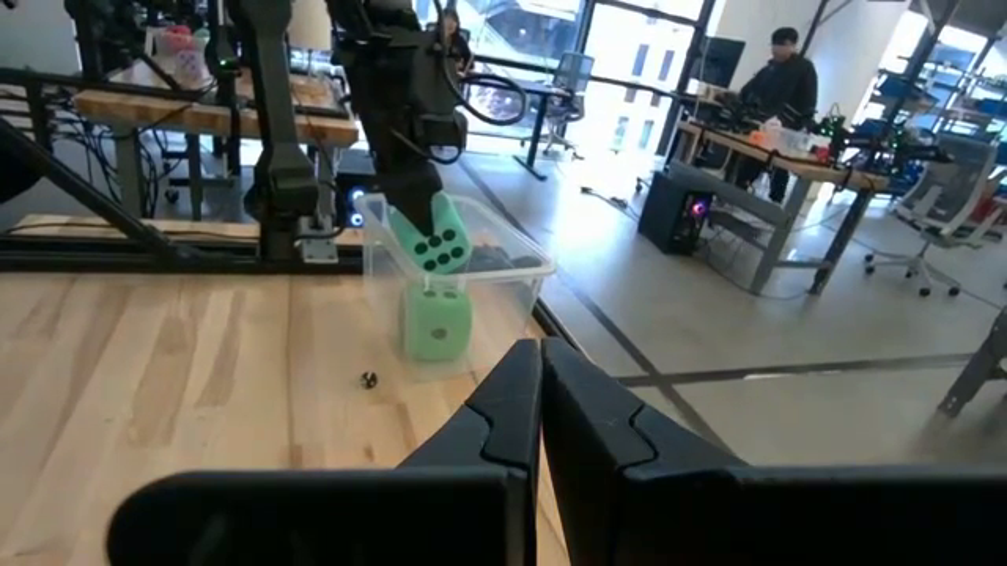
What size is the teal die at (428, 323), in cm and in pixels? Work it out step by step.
Physical size ≈ 7.8 cm
Edge pixels: (402, 323), (471, 323)
Size in the image = 471 − 402 = 69 px
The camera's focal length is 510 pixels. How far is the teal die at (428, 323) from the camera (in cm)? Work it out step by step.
Distance from the camera = focal length × physical size ÷ size in the image = 510 × 7.8 ÷ 69 = 57.7 cm
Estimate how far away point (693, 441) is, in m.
0.065
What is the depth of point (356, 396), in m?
0.558
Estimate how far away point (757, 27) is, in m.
3.818
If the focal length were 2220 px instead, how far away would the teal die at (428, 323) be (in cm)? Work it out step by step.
Distance from the camera = focal length × physical size ÷ size in the image = 2220 × 7.8 ÷ 69 = 251.0 cm
